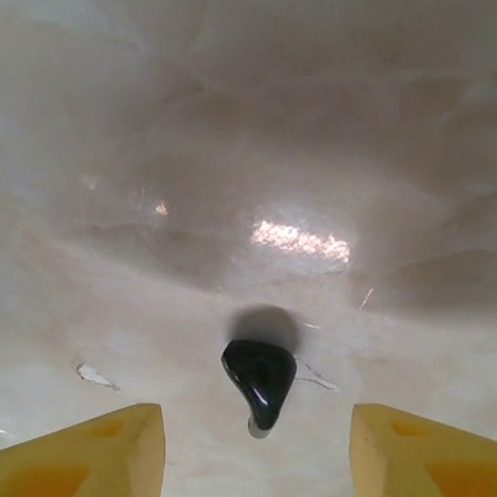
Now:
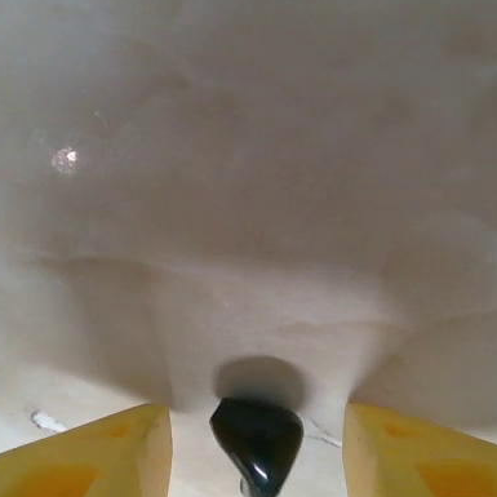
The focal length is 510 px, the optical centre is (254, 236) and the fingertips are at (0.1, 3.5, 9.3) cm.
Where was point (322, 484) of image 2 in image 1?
[319, 429]
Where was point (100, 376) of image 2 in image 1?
[134, 328]
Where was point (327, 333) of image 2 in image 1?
[313, 284]
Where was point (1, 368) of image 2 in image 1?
[56, 324]
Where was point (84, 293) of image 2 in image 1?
[123, 255]
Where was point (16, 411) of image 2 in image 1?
[64, 364]
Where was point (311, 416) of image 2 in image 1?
[304, 358]
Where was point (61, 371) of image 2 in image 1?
[103, 325]
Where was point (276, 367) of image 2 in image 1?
[275, 313]
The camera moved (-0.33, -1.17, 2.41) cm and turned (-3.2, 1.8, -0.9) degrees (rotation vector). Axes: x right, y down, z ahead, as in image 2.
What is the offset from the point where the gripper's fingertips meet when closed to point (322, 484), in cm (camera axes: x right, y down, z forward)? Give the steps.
Same point in image 1: (319, 429)
Lens distortion: small
Corrected for the turn = (319, 429) rotated by (3.2, -1.8, 0.9) degrees = (299, 397)
Parallax in y = 397 - 484 = -87 px
Pixels from centre = 397 - 236 = 161 px
Depth = (focal length · move down - pixels from centre · move ahead) / parallax = (510 · (-1.17) - 161 · 2.41) / (-87) = (-596.7 - 388.01) / (-87) = -984.71 / (-87) = 11.3 cm
Right of the camera = (x - centre x) · depth / focal length = (322 - 254) · 11.3 / 510 = 1.5 cm
Down from the camera = (y - centre y) · depth / focal length = (484 - 236) · 11.3 / 510 = 5.5 cm
Offset = (right, down, depth) - fingertips = (1.5, 5.5, 11.3) - (0.1, 3.5, 9.3) = (1.4, 2.0, 2.0) cm
Between the fingers? no
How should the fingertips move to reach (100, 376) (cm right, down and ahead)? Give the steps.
Same point in image 1: (134, 328)
Lens distortion: small
Corrected for the turn = (134, 328) rotated by (3.2, -1.8, 0.9) degrees = (117, 297)
Parallax in y = 297 - 376 = -79 px
Pixels from centre = 297 - 236 = 61 px
Depth = (focal length · move down - pixels from centre · move ahead) / parallax = (510 · (-1.17) - 61 · 2.41) / (-79) = (-596.7 - 147.01) / (-79) = -743.71 / (-79) = 9.4 cm
Right of the camera = (x - centre x) · depth / focal length = (100 - 254) · 9.4 / 510 = -2.8 cm
Down from the camera = (y - centre y) · depth / focal length = (376 - 236) · 9.4 / 510 = 2.6 cm
Offset = (right, down, depth) - fingertips = (-2.8, 2.6, 9.4) - (0.1, 3.5, 9.3) = (-2.9, -0.9, 0.1) cm
Between the fingers? maybe
